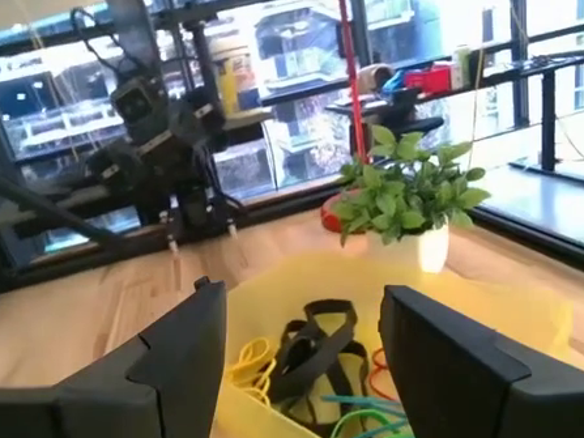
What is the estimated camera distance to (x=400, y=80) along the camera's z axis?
3.035m

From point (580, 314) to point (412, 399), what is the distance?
374 millimetres

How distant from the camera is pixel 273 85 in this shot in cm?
307.0

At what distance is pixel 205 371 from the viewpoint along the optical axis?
0.082 m

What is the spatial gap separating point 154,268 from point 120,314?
144 millimetres

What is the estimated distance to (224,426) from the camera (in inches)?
12.76

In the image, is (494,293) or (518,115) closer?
(494,293)

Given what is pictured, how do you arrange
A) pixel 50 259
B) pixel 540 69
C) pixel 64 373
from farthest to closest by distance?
pixel 540 69 > pixel 50 259 > pixel 64 373

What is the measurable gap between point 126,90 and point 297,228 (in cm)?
34.6

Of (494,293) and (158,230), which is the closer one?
(494,293)

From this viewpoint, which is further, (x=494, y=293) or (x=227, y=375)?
(x=227, y=375)

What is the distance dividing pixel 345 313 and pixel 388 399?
4.56 inches

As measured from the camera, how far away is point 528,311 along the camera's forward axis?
1.078 feet

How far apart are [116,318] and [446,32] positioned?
11.327ft

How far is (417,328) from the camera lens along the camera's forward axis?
0.279 ft

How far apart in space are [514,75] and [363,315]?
2.784m

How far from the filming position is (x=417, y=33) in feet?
10.780

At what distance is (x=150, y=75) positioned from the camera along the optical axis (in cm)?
56.6

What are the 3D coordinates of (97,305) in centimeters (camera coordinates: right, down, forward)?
(-27.4, 12.1, 58.1)

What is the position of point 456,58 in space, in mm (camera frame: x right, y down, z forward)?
(1078, -1057, 2870)

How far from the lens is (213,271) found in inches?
24.48

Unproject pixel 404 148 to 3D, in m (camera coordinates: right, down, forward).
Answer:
(0.104, -0.066, 0.407)

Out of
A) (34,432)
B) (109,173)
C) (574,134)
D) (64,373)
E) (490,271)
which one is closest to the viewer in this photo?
(34,432)
